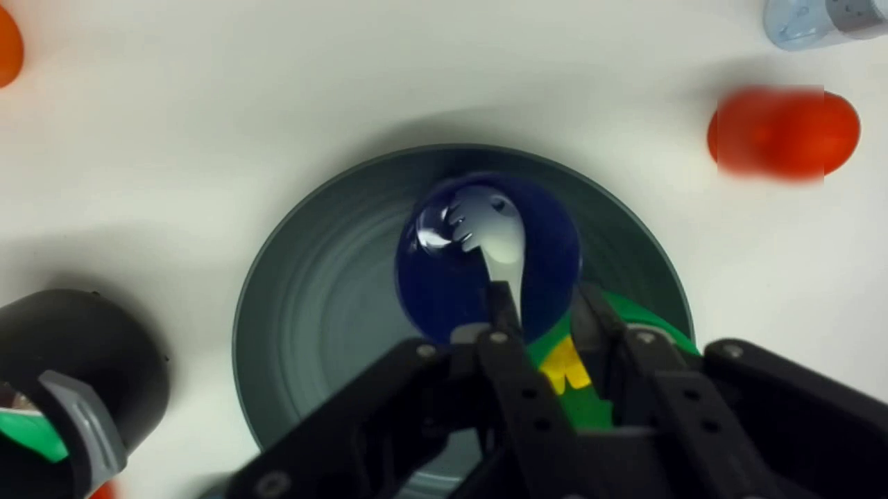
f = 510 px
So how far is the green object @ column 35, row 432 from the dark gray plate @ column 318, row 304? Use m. ~0.178 meters.
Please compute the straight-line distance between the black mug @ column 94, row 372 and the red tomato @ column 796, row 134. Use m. ~0.348 meters.
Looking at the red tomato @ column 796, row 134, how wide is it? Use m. ~0.041 meters.
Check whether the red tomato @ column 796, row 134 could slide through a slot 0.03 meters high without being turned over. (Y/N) N.
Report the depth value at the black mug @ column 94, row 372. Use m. ~0.259 meters.
